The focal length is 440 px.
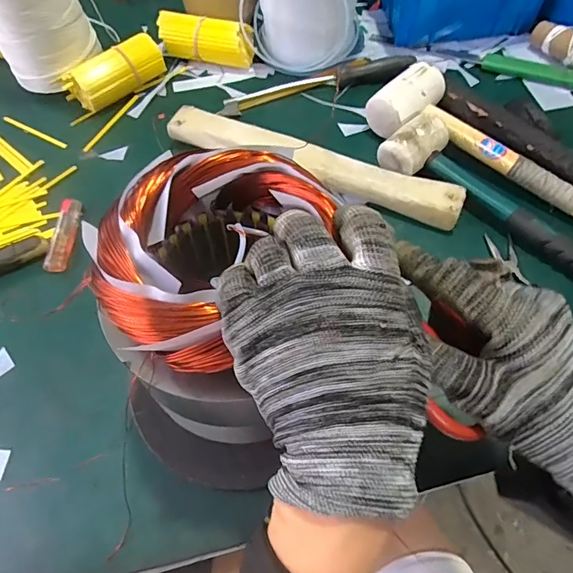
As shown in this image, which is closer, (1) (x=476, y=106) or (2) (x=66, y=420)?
(2) (x=66, y=420)

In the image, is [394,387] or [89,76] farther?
[89,76]

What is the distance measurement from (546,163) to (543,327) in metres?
0.33

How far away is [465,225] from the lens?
1.504ft

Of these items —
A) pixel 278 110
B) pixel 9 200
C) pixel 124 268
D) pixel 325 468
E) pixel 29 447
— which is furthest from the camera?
pixel 278 110

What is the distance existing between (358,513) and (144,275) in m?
0.15

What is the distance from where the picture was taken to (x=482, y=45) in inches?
23.51

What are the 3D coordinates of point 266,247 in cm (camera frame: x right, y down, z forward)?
(-0.9, -1.7, 19.5)

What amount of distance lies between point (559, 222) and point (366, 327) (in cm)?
36.0

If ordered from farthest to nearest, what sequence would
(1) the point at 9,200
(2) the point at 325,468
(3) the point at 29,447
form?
(1) the point at 9,200, (3) the point at 29,447, (2) the point at 325,468

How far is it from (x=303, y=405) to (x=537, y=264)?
35.3cm

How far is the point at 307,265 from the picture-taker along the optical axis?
191 mm

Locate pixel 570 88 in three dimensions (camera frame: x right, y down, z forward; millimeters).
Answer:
(350, -244, 549)

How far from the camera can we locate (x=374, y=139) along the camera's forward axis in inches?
20.89

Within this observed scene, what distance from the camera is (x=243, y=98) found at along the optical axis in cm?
56.9

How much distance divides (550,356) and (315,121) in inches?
16.67

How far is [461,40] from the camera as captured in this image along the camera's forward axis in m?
0.60

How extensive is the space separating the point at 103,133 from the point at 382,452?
527 mm

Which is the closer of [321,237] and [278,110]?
[321,237]

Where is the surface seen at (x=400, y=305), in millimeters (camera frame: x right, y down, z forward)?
(49, 8, 189)

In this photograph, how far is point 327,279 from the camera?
0.19m

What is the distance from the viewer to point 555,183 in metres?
0.45

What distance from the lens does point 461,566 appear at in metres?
0.47
